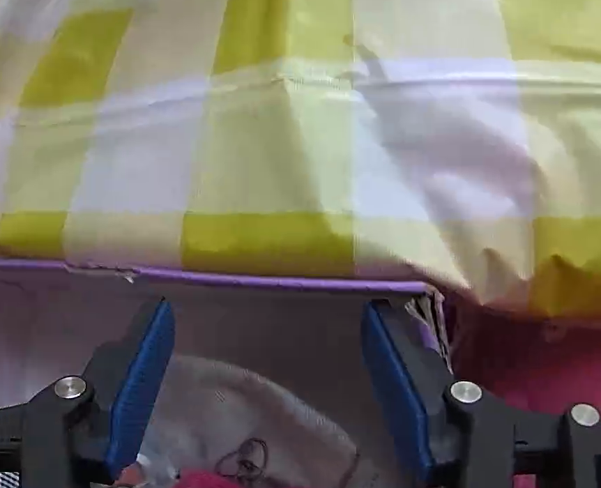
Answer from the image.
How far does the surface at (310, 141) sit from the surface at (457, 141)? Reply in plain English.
The surface at (457, 141) and the surface at (310, 141) are 4.6 cm apart.
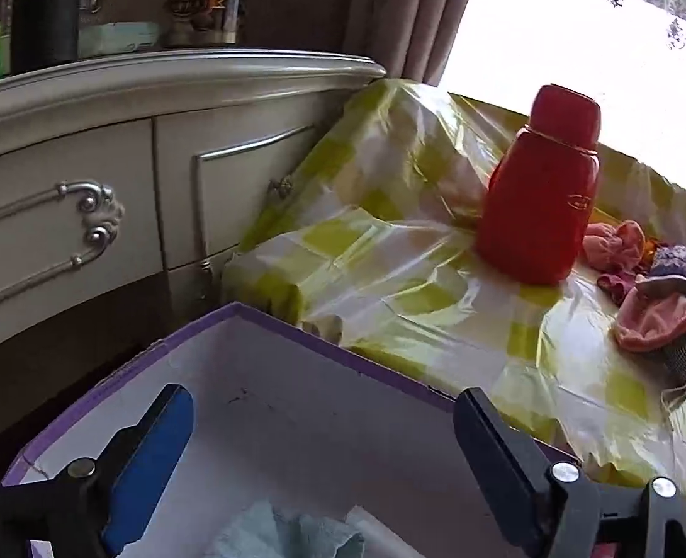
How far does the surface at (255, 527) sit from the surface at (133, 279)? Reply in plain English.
The surface at (133, 279) and the surface at (255, 527) are 24.1 cm apart.
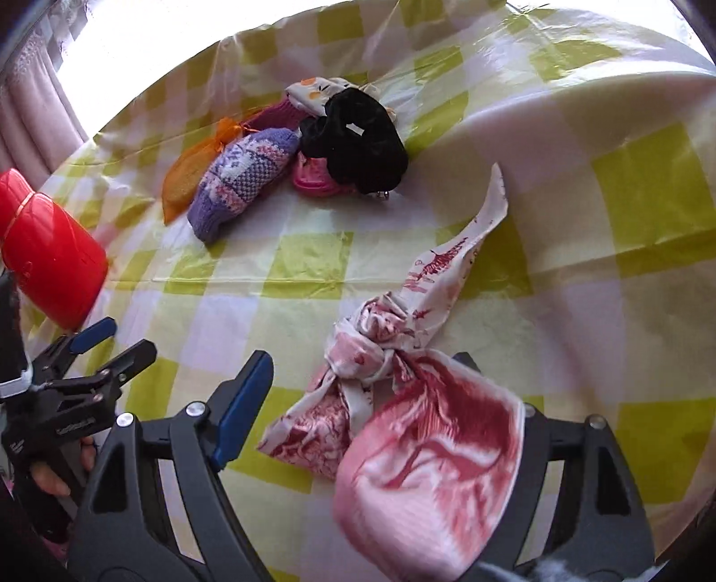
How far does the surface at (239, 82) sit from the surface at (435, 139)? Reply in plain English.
The surface at (435, 139) and the surface at (239, 82) are 29.3 cm apart.
